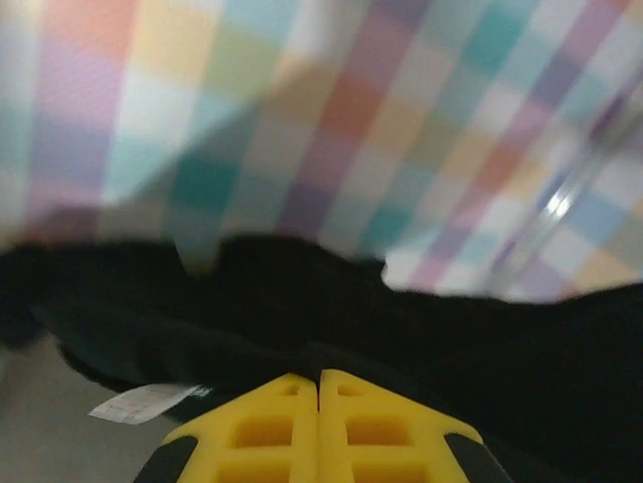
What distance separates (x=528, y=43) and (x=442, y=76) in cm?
15.7

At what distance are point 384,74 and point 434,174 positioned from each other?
21.9cm

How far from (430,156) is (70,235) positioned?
0.588 m

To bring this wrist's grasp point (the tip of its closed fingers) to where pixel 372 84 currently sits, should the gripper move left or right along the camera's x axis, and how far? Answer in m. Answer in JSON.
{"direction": "right", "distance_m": 0.083}

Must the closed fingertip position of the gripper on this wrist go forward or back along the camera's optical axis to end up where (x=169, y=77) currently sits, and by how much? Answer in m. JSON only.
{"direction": "forward", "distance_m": 0.399}

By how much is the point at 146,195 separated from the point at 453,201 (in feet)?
1.826

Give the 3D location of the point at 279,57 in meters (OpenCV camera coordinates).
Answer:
(-0.048, -0.244, 0.520)

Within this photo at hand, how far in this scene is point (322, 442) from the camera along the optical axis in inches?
2.46

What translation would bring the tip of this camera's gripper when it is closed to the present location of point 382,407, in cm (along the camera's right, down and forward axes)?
(1.1, -0.5, -2.1)

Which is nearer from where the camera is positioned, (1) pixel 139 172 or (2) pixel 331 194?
(1) pixel 139 172

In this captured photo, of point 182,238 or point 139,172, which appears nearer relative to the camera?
point 139,172

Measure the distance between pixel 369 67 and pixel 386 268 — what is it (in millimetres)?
396

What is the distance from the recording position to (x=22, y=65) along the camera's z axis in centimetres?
43.8

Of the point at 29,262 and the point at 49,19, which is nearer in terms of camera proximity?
the point at 49,19

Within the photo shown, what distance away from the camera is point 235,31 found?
0.486m

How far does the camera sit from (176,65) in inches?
19.15

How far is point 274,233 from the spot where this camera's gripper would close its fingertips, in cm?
59.5

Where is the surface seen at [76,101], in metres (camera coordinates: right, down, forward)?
(-0.290, -0.172, 0.474)

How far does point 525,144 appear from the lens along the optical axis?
2.463 feet

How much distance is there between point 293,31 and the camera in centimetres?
50.7

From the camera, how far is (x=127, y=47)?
459mm

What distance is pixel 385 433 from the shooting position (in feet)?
0.239

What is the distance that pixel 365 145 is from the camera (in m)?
0.638

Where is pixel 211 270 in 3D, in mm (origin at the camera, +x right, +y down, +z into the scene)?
(-180, 47, 681)

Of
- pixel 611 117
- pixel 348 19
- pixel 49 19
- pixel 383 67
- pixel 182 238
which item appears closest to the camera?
pixel 49 19

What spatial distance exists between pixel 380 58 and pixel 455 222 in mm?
388

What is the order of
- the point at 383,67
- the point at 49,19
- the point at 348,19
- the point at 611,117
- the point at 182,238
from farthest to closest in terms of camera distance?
the point at 611,117, the point at 182,238, the point at 383,67, the point at 348,19, the point at 49,19
